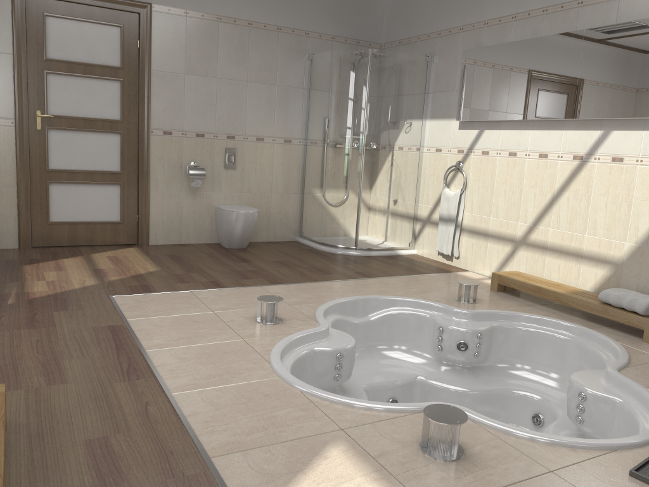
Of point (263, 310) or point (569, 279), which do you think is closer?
point (263, 310)

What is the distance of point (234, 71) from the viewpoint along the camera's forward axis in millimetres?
5338

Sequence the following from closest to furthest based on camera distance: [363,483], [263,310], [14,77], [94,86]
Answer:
[363,483], [263,310], [14,77], [94,86]

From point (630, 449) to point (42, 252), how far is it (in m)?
4.36

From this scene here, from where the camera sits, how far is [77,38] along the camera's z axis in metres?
4.69

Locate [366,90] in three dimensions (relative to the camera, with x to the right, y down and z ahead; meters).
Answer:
(0.39, -1.40, 5.14)

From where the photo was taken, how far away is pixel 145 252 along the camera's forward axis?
489 cm

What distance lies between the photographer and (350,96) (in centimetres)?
520

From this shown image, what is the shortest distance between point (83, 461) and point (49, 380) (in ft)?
2.22

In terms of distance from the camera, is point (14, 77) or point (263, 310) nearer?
point (263, 310)

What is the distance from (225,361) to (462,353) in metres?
1.61

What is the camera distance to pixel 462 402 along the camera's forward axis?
3434 millimetres

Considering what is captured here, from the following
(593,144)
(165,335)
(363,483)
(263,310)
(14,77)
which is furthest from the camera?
(14,77)

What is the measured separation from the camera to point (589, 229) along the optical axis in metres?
3.93

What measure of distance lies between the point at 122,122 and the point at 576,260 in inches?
153

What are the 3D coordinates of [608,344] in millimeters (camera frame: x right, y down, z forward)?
(1609, 572, 3182)

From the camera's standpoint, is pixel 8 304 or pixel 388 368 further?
pixel 388 368

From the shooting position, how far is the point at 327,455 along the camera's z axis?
1.85 metres

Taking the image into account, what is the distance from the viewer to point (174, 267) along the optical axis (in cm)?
440

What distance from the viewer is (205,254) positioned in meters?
4.97

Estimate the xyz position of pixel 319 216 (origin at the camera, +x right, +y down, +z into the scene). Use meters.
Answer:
(-0.05, -0.27, 5.58)

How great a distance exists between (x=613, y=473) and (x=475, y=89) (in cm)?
357

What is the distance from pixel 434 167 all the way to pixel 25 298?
143 inches
